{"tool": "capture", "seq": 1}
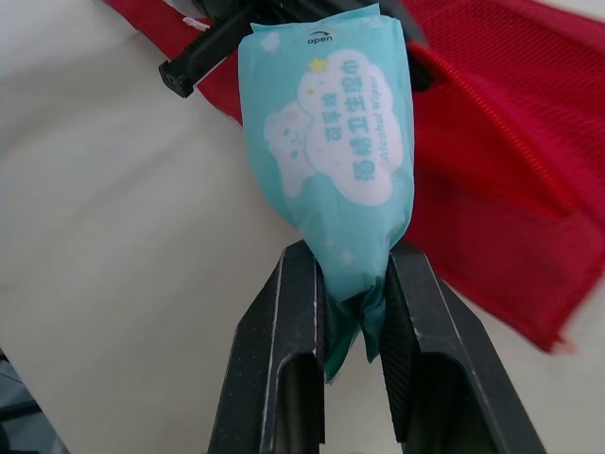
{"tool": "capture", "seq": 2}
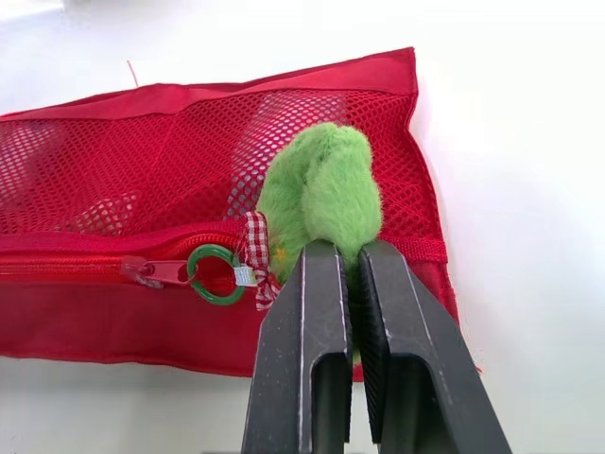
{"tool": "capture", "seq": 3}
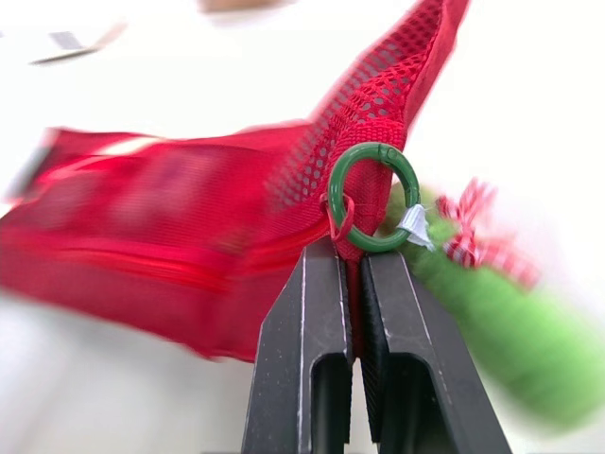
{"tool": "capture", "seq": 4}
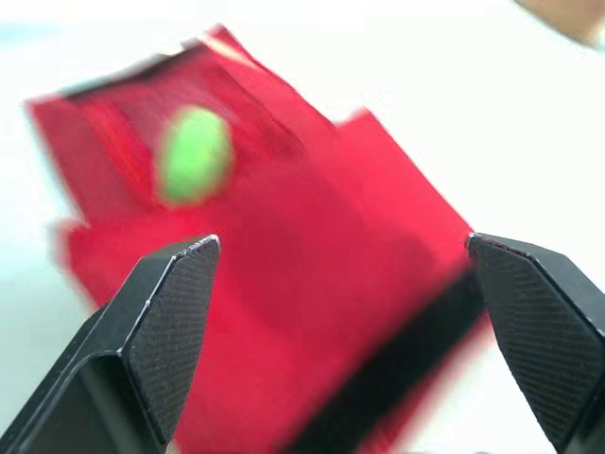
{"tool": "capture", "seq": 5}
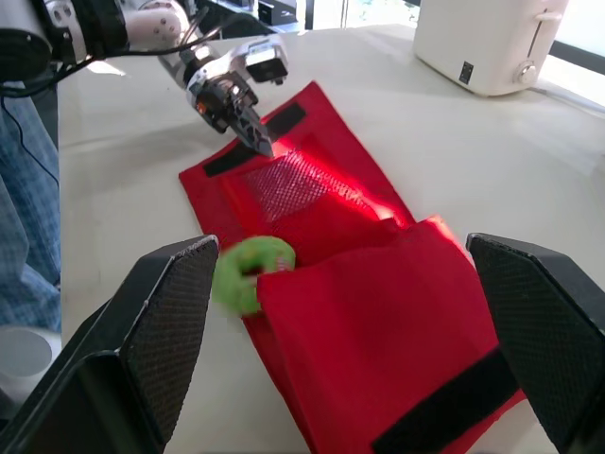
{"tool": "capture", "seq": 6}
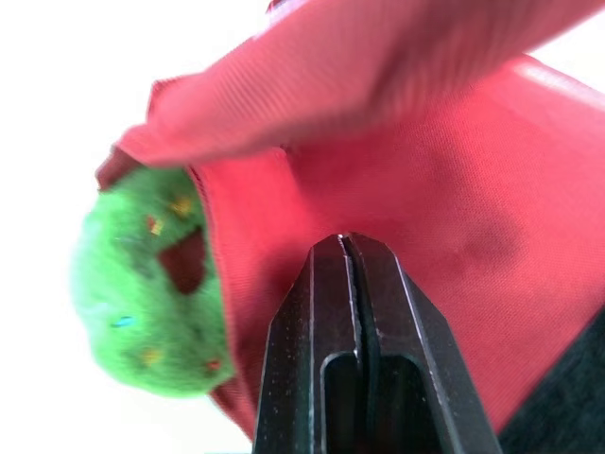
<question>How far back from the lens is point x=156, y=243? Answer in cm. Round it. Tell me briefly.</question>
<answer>The z-distance from the camera to point x=156, y=243 is 9 cm.</answer>
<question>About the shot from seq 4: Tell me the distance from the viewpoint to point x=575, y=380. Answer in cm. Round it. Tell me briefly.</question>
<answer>Looking through the camera, point x=575, y=380 is about 6 cm away.</answer>
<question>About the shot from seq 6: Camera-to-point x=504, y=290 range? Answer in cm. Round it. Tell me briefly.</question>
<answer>Point x=504, y=290 is at a depth of 10 cm.</answer>
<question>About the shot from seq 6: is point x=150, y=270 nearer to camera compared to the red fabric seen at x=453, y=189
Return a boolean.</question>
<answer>True</answer>
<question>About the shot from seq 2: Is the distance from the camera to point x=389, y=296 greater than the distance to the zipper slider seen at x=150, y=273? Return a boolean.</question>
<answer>False</answer>
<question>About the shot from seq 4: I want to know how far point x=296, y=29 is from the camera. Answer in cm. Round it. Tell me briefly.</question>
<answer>The range from the camera to point x=296, y=29 is 35 cm.</answer>
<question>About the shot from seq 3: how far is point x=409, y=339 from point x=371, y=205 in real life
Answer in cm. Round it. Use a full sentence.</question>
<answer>The real-world distance between point x=371, y=205 and point x=409, y=339 is approximately 3 cm.</answer>
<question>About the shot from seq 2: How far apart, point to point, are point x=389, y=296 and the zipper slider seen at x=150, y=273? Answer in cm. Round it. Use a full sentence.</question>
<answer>A string stretched from point x=389, y=296 to the zipper slider seen at x=150, y=273 would measure 9 cm.</answer>
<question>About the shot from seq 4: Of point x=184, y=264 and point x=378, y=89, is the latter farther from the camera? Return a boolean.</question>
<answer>True</answer>
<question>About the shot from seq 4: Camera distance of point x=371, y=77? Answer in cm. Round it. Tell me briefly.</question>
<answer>The photo places point x=371, y=77 at a depth of 31 cm.</answer>
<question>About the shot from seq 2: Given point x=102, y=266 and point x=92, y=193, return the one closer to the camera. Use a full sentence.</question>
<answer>From the camera's viewpoint, the closer of point x=102, y=266 and point x=92, y=193 is point x=102, y=266.</answer>
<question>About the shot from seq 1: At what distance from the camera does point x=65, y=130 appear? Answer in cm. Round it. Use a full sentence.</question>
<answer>Relative to the camera, point x=65, y=130 sits at a depth of 22 cm.</answer>
